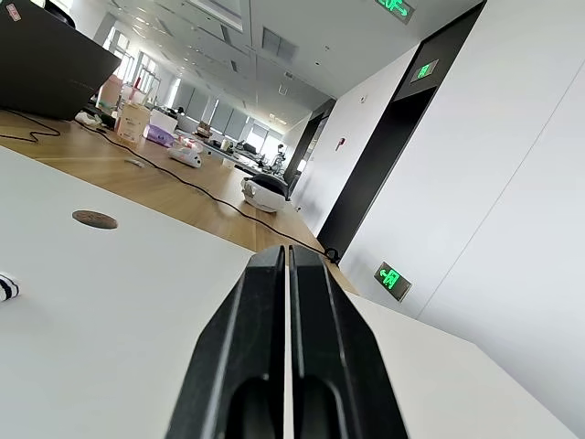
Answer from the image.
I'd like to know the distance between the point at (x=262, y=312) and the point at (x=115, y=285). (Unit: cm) 24.5 centimeters
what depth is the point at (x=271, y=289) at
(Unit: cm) 7.1 centimeters
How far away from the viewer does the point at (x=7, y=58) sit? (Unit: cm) 51.9 centimeters
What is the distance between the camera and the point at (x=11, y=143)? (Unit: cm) 44.8 centimeters
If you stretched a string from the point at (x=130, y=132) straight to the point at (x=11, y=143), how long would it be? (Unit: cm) 46.8 centimeters
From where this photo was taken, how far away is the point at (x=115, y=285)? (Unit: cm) 25.4 centimeters
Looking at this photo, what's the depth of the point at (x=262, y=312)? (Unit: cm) 6.6 centimeters
